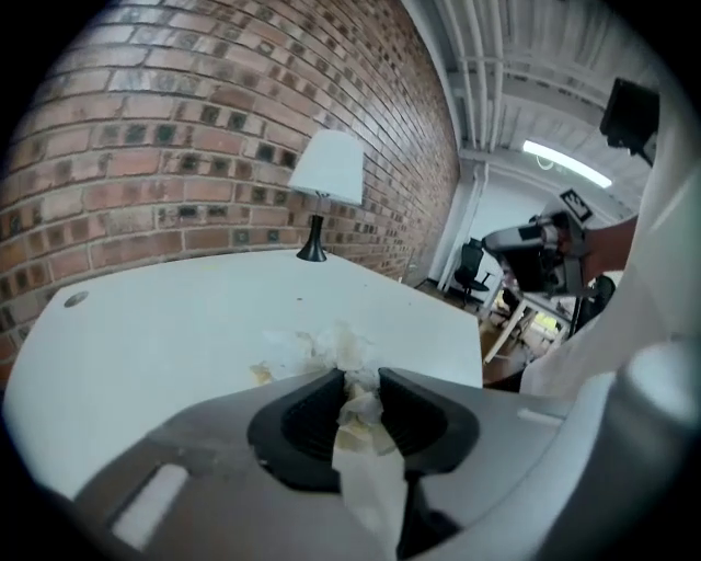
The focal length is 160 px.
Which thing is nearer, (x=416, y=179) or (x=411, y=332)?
(x=411, y=332)

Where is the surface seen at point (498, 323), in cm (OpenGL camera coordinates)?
(239.7, -63.6, -222.0)

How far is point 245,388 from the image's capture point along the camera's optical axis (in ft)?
0.397

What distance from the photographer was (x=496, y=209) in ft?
7.472

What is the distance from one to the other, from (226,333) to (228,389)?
7.8 centimetres

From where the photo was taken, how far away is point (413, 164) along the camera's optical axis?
1000 mm

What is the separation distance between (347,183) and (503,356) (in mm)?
2209

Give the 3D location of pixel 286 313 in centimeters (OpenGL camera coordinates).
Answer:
(-10.3, -4.2, -23.5)

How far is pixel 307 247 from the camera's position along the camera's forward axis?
19.22 inches

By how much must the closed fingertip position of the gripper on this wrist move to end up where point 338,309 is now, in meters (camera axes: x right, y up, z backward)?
(-0.036, 0.013, -0.170)

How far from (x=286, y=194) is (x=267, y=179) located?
7.7 centimetres

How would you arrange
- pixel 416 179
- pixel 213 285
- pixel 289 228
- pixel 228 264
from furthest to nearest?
pixel 416 179
pixel 289 228
pixel 228 264
pixel 213 285

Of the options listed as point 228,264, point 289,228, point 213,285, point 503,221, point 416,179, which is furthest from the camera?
point 503,221

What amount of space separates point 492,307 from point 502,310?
21.0 centimetres

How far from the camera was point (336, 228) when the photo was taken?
70.0 centimetres

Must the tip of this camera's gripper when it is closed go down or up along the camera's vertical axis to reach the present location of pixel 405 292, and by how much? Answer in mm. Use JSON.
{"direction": "up", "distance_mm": 37}

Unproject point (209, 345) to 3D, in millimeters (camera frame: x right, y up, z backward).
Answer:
(-163, -68, -145)

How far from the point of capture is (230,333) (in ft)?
0.561

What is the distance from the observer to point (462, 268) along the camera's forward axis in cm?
265.6

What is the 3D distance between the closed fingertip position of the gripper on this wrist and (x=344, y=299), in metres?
0.209

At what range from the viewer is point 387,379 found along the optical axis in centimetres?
9.3

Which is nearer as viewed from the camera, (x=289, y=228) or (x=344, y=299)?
(x=344, y=299)

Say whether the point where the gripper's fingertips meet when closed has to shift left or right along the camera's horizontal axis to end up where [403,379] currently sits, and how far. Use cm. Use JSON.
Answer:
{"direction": "right", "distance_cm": 2.0}

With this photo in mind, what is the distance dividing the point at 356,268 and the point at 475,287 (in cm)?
286.1

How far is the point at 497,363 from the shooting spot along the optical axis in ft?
4.319

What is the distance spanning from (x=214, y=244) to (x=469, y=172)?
3854 millimetres

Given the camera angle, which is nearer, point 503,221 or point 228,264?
point 228,264
